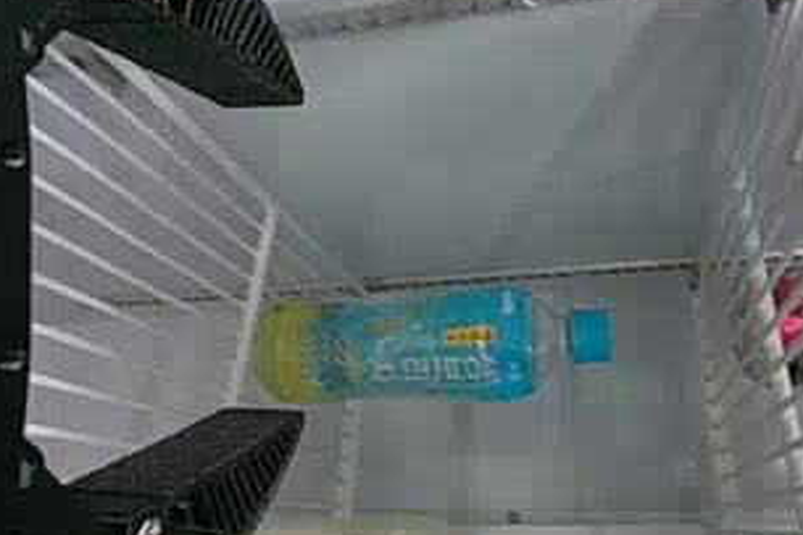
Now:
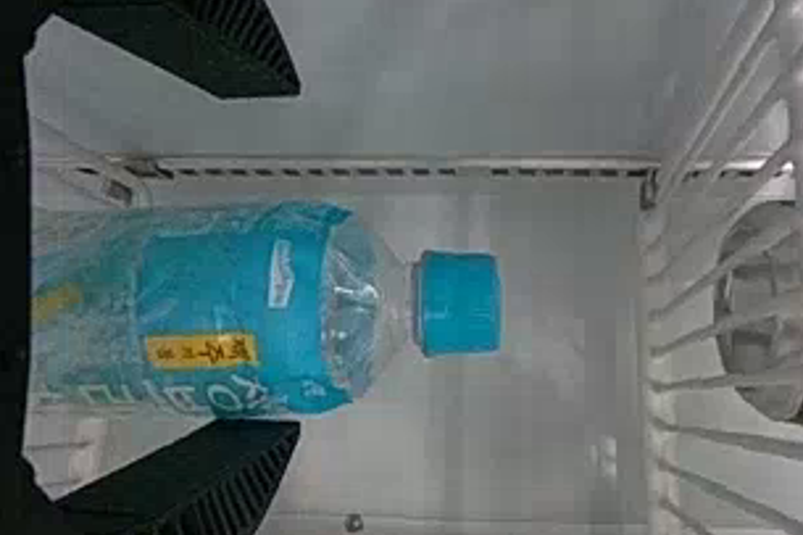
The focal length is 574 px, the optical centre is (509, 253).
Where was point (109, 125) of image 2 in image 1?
[367, 259]
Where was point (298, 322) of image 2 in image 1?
[524, 339]
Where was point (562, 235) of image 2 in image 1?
[639, 312]
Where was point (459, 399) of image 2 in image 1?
[579, 426]
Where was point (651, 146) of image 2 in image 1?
[691, 248]
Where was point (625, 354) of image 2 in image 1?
[691, 389]
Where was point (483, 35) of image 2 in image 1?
[589, 198]
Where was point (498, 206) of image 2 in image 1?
[595, 295]
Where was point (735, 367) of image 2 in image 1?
[744, 362]
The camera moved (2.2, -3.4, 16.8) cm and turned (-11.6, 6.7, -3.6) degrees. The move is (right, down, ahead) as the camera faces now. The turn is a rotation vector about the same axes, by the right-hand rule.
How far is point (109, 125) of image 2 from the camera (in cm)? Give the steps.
Same point in image 1: (367, 259)
Lens distortion: small
With the camera's turn undone = (367, 259) rotated by (11.6, -6.7, 3.6) degrees = (293, 128)
Disparity in x = 293 - 109 = 184 px
Pixels from centre = 293 - 509 = -216 px
Depth = (focal length · move right - pixels from centre · move ahead) / disparity = (574 · 2.2 - (-216) · 16.8) / 184 = (1262.8 - (-3628.8)) / 184 = 4891.6 / 184 = 26.6 cm
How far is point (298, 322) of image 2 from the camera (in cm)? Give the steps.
Same point in image 1: (524, 339)
Lens distortion: small
With the camera's turn undone = (524, 339) rotated by (11.6, -6.7, 3.6) degrees = (455, 221)
Disparity in x = 455 - 298 = 157 px
Pixels from centre = 455 - 509 = -54 px
Depth = (focal length · move right - pixels from centre · move ahead) / disparity = (574 · 2.2 - (-54) · 16.8) / 157 = (1262.8 - (-907.2)) / 157 = 2170 / 157 = 13.8 cm
